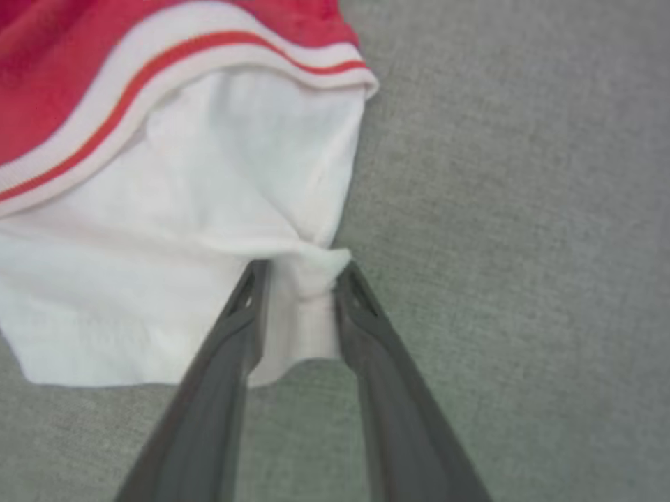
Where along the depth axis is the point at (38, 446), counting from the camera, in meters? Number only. 0.104
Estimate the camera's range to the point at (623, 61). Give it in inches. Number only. 5.9
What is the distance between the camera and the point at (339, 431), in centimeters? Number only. 12.5
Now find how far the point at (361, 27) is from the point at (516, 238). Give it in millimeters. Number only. 98
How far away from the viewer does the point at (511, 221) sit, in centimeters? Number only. 13.3
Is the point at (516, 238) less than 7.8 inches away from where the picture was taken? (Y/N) Y
